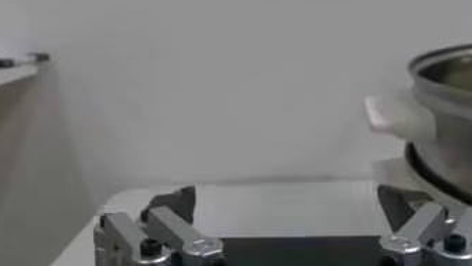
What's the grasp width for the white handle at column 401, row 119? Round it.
Looks like 2 inches.
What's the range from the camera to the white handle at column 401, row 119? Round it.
It's 13 inches away.
